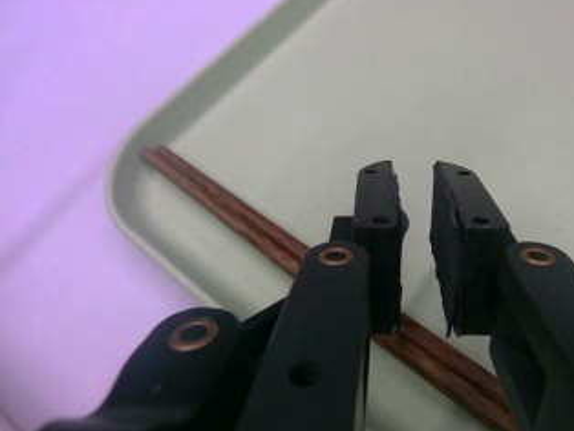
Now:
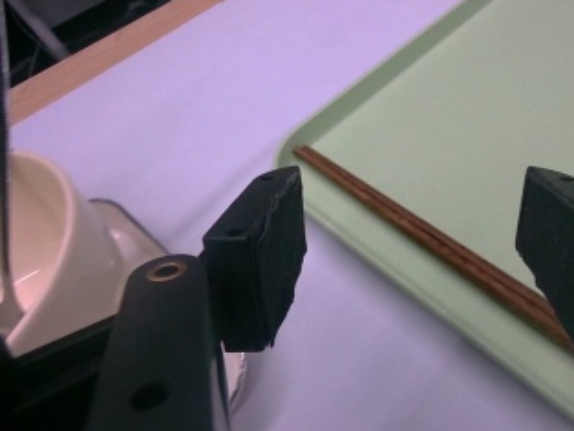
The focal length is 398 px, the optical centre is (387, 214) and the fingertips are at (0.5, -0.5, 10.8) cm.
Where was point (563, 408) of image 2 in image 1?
out of view
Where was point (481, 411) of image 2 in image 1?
out of view
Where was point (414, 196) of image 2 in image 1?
[315, 215]
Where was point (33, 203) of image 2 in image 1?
out of view
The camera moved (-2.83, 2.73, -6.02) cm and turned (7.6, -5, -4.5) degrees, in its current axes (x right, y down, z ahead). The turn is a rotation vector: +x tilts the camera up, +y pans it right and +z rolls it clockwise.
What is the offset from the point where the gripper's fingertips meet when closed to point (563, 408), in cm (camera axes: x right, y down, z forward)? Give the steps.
In image 1: out of view, so can't triangulate
Depth by eye ≈ 13.7 cm
Right of the camera = (x - centre x) × depth / focal length = (563 - 387) × 13.7 / 398 = 6.1 cm
Down from the camera = (y - centre y) × depth / focal length = (408 - 214) × 13.7 / 398 = 6.7 cm
Offset = (right, down, depth) - fingertips = (6.1, 6.7, 13.7) - (0.5, -0.5, 10.8) = (5.6, 7.2, 2.9) cm
Between the fingers? no
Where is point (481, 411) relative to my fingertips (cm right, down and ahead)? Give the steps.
In image 1: out of view, so can't triangulate
Depth by eye ≈ 14.6 cm
Right of the camera = (x - centre x) × depth / focal length = (481 - 387) × 14.6 / 398 = 3.4 cm
Down from the camera = (y - centre y) × depth / focal length = (411 - 214) × 14.6 / 398 = 7.2 cm
Offset = (right, down, depth) - fingertips = (3.4, 7.2, 14.6) - (0.5, -0.5, 10.8) = (2.9, 7.7, 3.8) cm
Between the fingers? no
